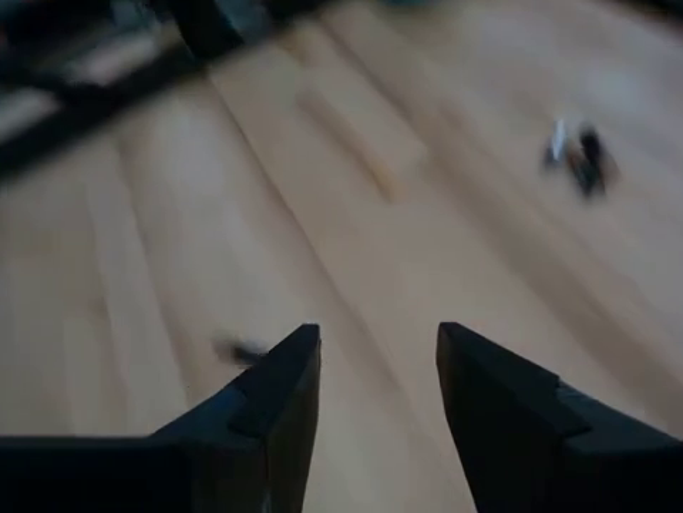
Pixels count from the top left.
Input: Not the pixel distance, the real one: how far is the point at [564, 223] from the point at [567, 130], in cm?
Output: 9.5 centimetres
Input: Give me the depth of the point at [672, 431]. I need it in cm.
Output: Around 25.5 centimetres.
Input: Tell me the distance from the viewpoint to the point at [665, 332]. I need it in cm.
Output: Maybe 28.3 centimetres.
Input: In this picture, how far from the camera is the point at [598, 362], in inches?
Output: The camera is 11.2 inches from the point at [598, 362].
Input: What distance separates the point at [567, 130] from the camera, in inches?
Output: 15.2 inches, roughly.
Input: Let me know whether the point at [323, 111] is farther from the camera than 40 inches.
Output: nope
